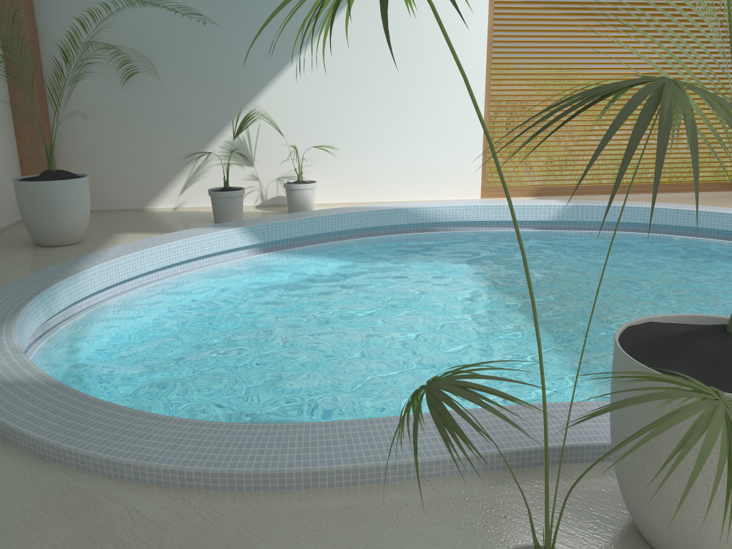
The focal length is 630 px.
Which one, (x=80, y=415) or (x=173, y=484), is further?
(x=80, y=415)

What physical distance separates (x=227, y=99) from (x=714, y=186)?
6955 mm

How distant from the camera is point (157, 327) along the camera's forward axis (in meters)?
4.69

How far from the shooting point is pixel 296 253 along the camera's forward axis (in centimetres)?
686

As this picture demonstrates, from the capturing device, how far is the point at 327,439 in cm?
249

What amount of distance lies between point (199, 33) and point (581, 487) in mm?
7012

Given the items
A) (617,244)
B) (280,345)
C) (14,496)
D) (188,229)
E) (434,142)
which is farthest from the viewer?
(434,142)

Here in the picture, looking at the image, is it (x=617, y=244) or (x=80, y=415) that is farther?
(x=617, y=244)

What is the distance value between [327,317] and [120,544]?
2.92m

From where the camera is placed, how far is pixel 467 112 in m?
8.28

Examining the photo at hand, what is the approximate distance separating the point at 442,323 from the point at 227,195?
3.38 meters

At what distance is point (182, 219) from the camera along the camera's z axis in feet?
24.3

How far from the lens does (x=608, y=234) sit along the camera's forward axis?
771 cm

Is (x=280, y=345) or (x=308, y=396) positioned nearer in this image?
(x=308, y=396)

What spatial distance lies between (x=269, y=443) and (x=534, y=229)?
6.14 m

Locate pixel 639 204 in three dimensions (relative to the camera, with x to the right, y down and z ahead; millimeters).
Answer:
(3328, -848, 7715)

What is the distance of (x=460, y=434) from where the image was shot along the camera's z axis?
131cm

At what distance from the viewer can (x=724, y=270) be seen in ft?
19.9

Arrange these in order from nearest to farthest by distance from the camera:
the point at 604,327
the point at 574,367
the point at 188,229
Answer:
the point at 574,367, the point at 604,327, the point at 188,229

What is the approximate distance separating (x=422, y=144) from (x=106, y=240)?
13.5ft

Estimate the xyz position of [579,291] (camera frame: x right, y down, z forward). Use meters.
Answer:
(1.84, 0.14, 5.47)

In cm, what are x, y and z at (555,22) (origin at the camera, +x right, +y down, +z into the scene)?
(440, -587, 1476)

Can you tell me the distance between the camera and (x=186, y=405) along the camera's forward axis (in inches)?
137
